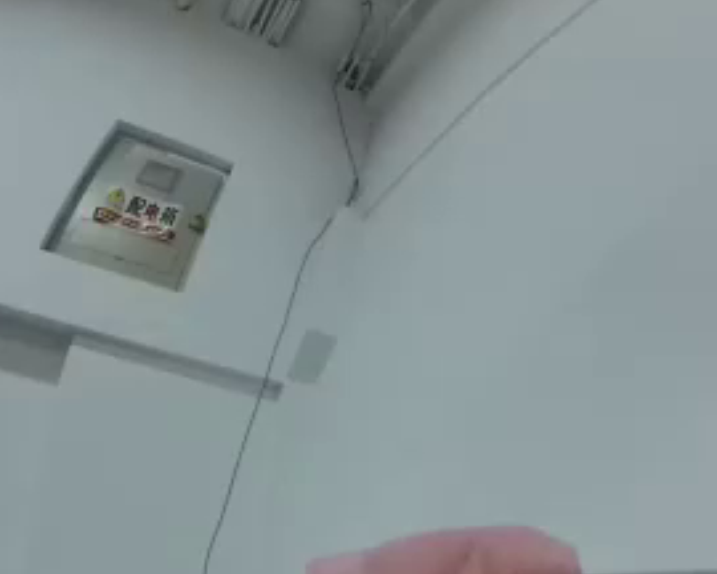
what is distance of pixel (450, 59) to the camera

1392 mm

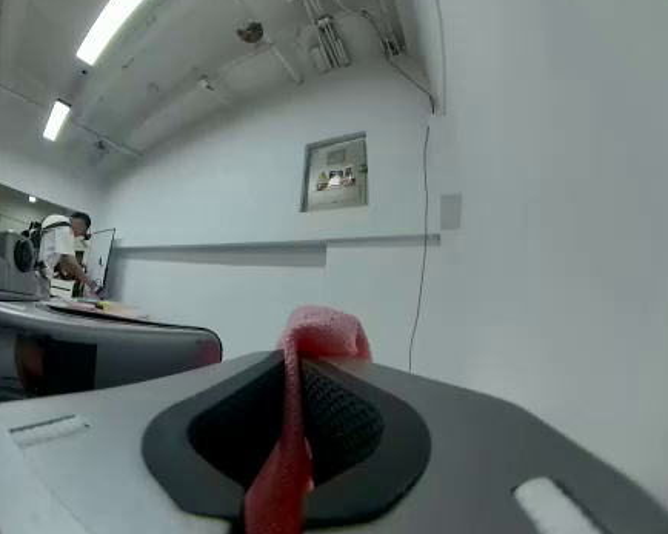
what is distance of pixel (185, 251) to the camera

2098 mm

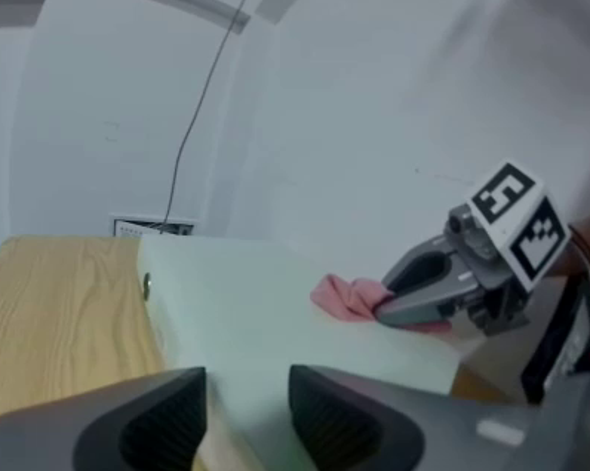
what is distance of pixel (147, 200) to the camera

633 mm

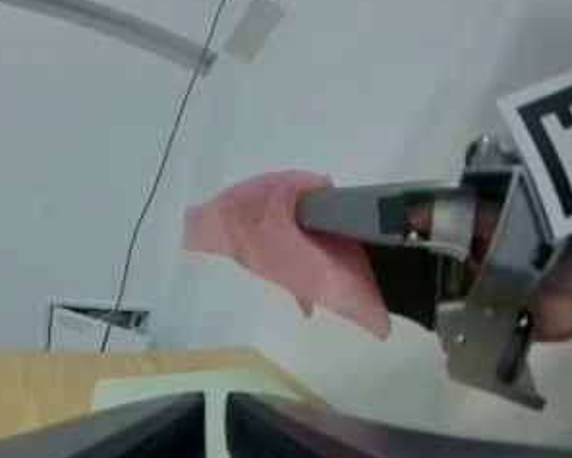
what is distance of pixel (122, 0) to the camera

555 mm

